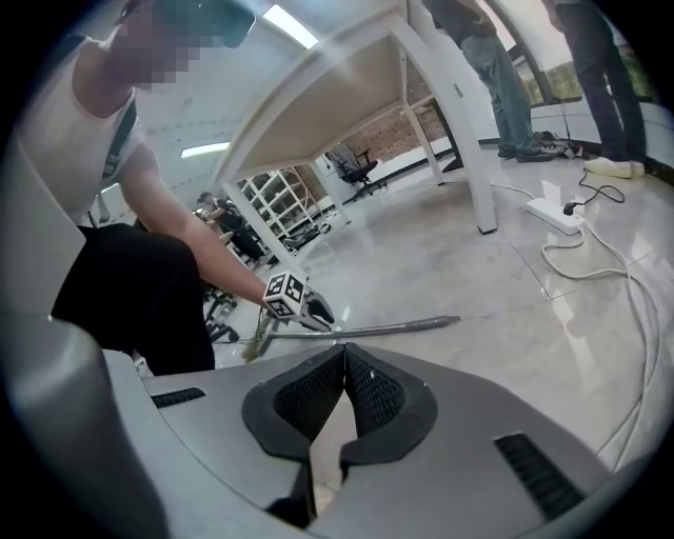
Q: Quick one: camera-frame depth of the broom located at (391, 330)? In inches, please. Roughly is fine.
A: 14 in, roughly.
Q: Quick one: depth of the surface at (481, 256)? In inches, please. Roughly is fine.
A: 14 in, roughly.
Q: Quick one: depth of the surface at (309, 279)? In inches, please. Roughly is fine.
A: 34 in, roughly.
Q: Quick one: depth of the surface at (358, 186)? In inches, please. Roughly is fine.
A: 102 in, roughly.
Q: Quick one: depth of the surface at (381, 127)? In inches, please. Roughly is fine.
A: 87 in, roughly.
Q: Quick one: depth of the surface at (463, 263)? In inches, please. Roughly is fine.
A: 15 in, roughly.
